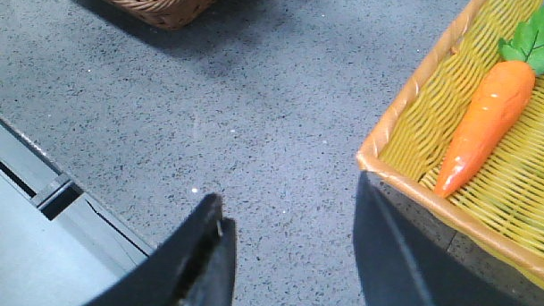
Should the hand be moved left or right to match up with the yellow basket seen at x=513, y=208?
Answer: right
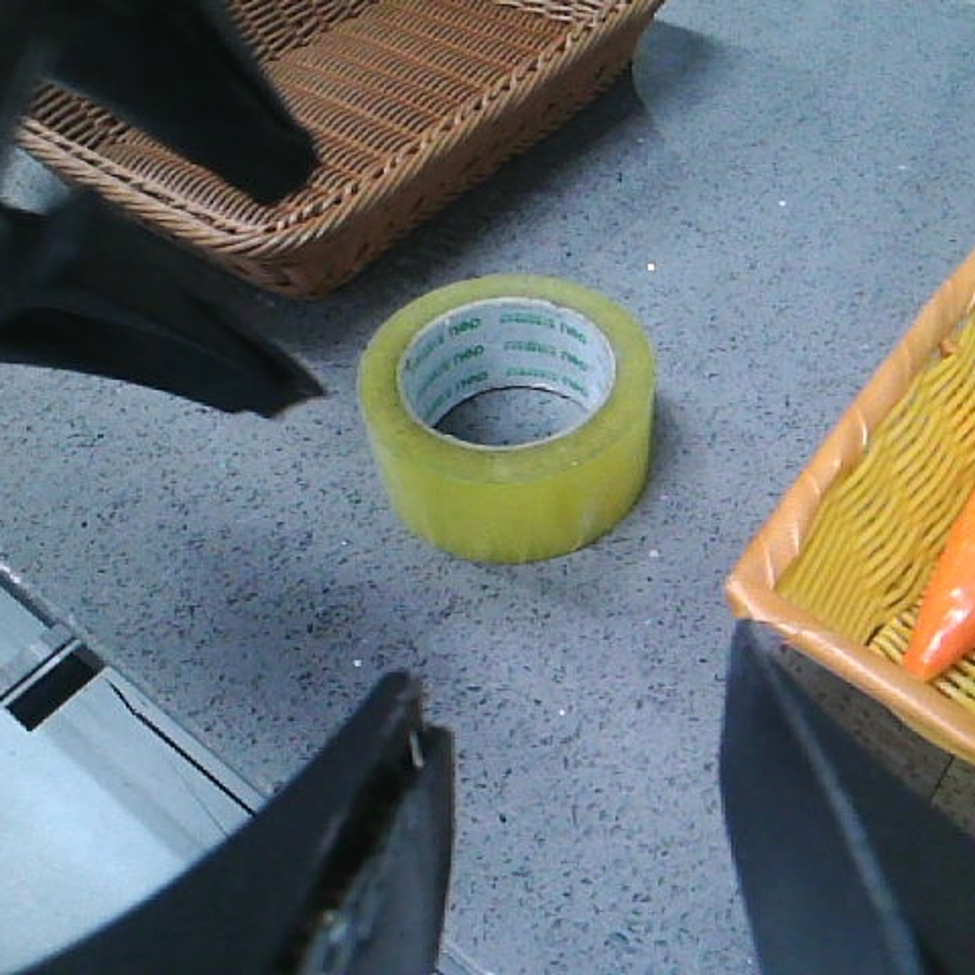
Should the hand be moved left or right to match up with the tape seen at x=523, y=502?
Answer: left
